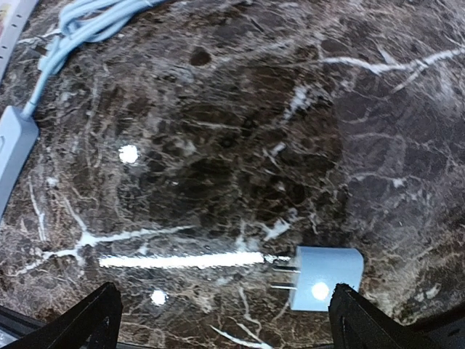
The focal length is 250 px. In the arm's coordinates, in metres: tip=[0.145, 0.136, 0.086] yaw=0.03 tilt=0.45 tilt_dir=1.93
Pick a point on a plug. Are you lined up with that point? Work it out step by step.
Plug: pixel (322, 268)
Where the gripper would land: (243, 246)
Error right in the picture ≈ 0.052 m
Error up in the picture ≈ -0.006 m
Picture right, in the arm's axes = (cos(yaw), sin(yaw)) = (cos(0.03), sin(0.03)) = (1.000, 0.030)
Picture up, in the arm's axes = (-sin(yaw), cos(yaw)) = (-0.030, 1.000)
Move = error right × picture right + error up × picture up = 0.052 × (1.000, 0.030) + (-0.006) × (-0.030, 1.000) = (0.052, -0.004) m
Target = tip + move = (0.145, 0.136) + (0.052, -0.004) = (0.197, 0.132) m
Distance to move = √(0.052² + (-0.004)²) = 0.052 m
Lined up (within 0.02 m)? 0.052 ≥ 0.02, so no
